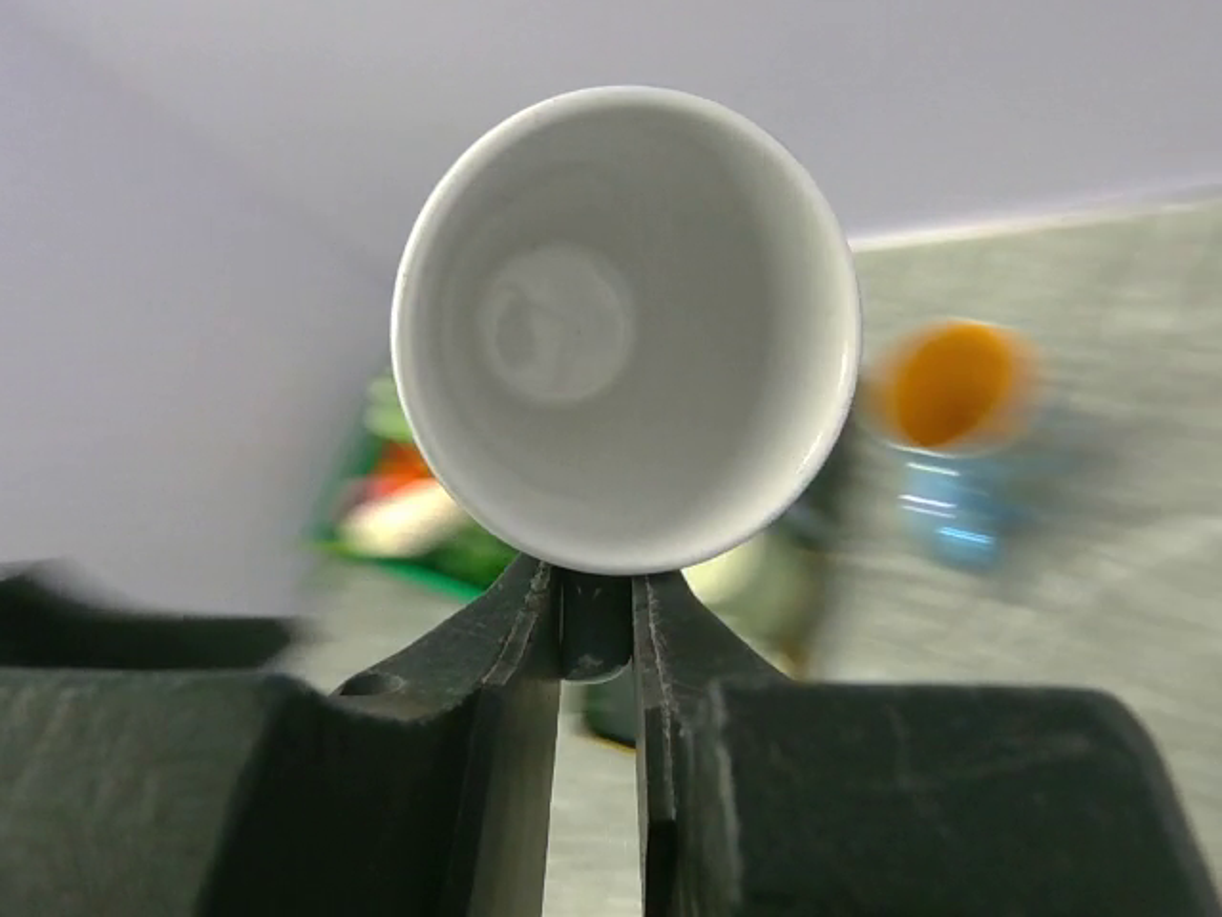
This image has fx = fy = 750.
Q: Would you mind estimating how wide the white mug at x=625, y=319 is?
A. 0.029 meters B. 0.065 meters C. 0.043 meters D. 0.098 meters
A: B
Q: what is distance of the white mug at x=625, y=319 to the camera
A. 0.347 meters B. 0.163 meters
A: B
